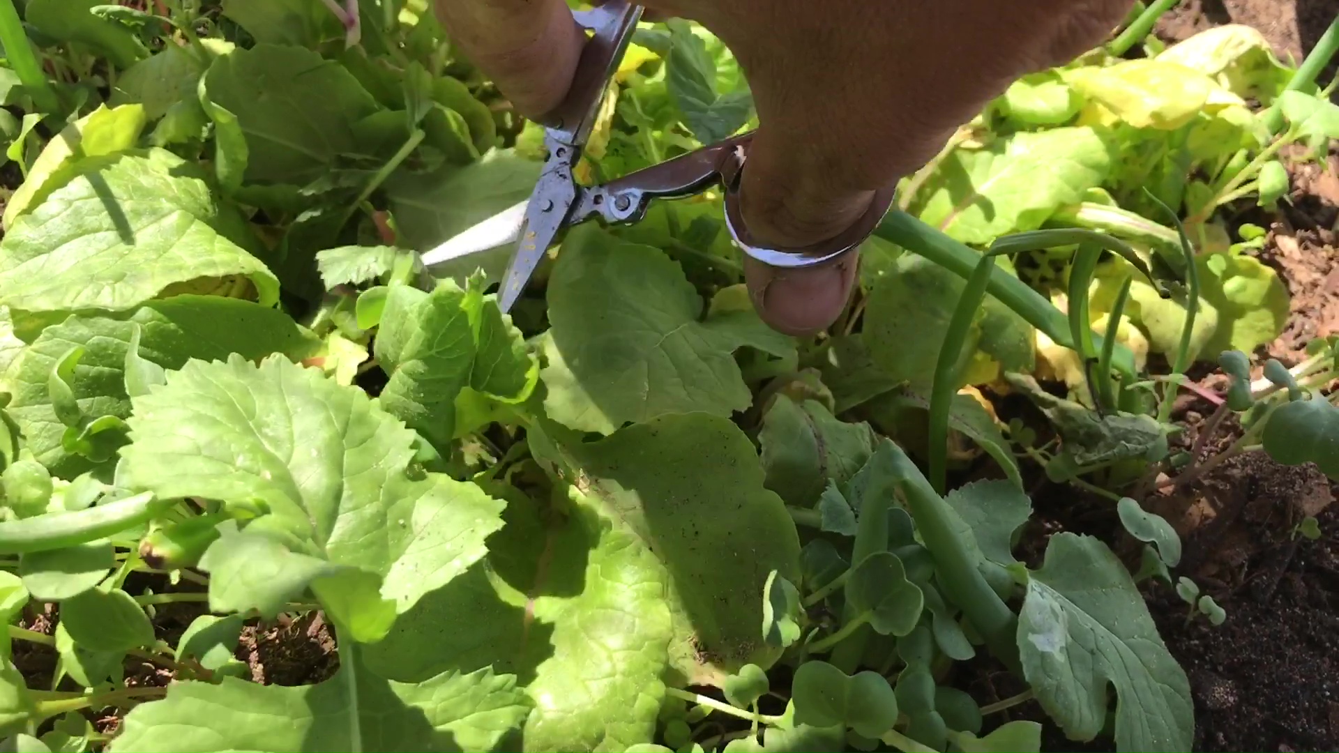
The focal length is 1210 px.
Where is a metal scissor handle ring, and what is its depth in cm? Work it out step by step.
Location: (801, 252)
Endpoints: (726, 217), (872, 233)
Apparent size = sqrt((872 - 726)^2 + (233 - 217)^2) = 147 px
Physical size ≈ 2.9 cm
Depth = focal length * physical size / apparent size = 1210 * 2.9 / 147 = 23.9 cm
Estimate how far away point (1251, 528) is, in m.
0.29
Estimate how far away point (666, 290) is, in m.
0.28
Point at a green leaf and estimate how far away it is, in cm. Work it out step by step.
Location: (309, 473)
Endpoints: (135, 398), (484, 551)
Apparent size = sqrt((484 - 135)^2 + (551 - 398)^2) = 381 px
Physical size ≈ 6.5 cm
Depth = focal length * physical size / apparent size = 1210 * 6.5 / 381 = 20.6 cm
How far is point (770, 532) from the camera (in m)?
0.24
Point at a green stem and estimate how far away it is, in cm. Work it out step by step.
Location: (998, 283)
Endpoints: (886, 216), (1135, 371)
Apparent size = sqrt((1135 - 886)^2 + (371 - 216)^2) = 293 px
Physical size ≈ 6.8 cm
Depth = focal length * physical size / apparent size = 1210 * 6.8 / 293 = 28.1 cm
